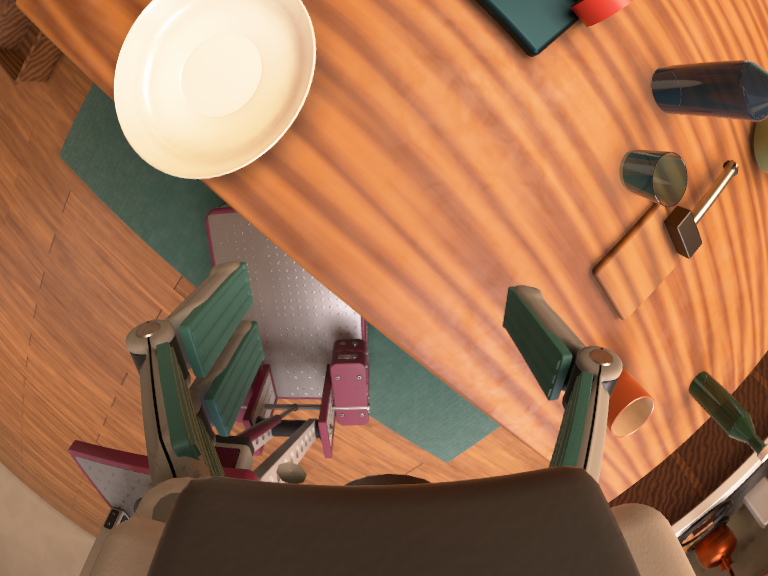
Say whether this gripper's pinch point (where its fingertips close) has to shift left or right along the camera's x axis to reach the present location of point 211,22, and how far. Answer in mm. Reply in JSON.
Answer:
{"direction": "left", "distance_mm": 196}

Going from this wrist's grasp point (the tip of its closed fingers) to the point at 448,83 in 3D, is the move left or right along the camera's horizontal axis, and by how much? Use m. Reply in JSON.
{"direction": "right", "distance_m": 0.074}

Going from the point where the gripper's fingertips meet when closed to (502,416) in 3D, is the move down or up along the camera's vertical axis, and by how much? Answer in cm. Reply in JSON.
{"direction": "down", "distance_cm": 20.3}

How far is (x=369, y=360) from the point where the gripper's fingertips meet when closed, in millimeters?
1498

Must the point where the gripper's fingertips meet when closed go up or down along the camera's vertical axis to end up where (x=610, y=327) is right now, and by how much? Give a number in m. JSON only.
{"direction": "down", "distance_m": 0.051}

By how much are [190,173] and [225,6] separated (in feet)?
0.658

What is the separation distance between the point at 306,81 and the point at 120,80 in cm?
22.7

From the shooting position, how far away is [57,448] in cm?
195.1

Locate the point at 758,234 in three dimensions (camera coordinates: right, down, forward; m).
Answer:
(0.762, -0.109, 0.437)

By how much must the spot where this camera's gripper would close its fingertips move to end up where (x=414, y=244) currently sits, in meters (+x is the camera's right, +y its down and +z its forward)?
(0.038, -0.064, 0.297)

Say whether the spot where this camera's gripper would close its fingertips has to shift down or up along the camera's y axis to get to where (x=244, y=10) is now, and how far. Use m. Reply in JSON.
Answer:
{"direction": "up", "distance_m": 0.320}

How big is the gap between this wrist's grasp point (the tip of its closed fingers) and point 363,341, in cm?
116.5

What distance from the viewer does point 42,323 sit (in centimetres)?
147.7

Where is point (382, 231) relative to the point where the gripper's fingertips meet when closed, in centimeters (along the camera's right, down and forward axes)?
(-0.1, -7.9, 28.9)

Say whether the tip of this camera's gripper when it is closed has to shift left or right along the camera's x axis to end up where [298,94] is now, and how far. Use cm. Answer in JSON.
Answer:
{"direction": "left", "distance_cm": 8.5}

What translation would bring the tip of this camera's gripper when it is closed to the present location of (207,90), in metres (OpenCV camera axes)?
(-0.202, -0.239, 0.203)

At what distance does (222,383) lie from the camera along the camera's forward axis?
0.345 feet

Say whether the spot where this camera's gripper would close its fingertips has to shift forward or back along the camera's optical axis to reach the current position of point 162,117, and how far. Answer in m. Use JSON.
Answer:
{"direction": "forward", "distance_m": 0.201}

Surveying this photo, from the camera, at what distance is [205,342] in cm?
9.4

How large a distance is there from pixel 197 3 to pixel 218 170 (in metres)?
0.211
